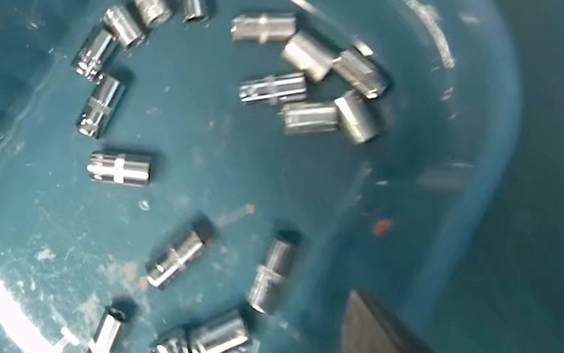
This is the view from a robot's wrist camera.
If I'm looking through this camera, how far away is the spot at x=289, y=351 in mm?
202
In this picture, how far from the camera is the spot at x=378, y=338 in mm?
101
Quick one: depth of the spot at x=531, y=174 in mm?
230
Given the spot at x=372, y=96 and the spot at x=499, y=103, return the one farther from the camera.
spot at x=372, y=96
Could you work out the distance between the spot at x=370, y=267 and the spot at x=531, y=174 in mm?
84
Is the spot at x=268, y=157 in excess of 120 millimetres from the lens? Answer yes or no.
yes
Camera distance of the spot at x=370, y=267 in mm?
189
how far between the spot at x=499, y=103 and the spot at x=268, y=157
Give it in mm.
84
